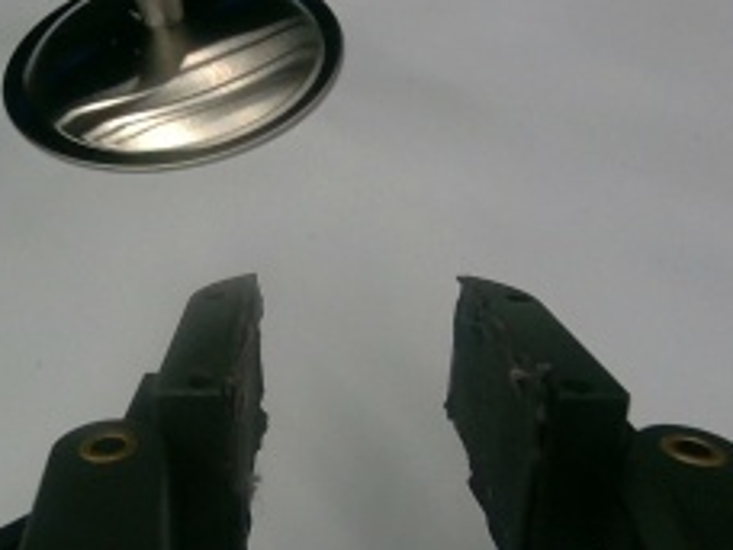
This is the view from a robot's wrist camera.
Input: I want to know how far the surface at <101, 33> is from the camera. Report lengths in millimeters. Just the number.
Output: 296
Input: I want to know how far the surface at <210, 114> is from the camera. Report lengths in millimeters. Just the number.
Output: 269
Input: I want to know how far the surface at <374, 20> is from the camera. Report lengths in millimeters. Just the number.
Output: 317
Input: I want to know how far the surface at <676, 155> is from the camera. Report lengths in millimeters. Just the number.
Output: 262
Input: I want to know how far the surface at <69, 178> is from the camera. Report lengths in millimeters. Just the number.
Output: 254
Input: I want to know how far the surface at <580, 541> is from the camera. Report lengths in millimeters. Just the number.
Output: 80
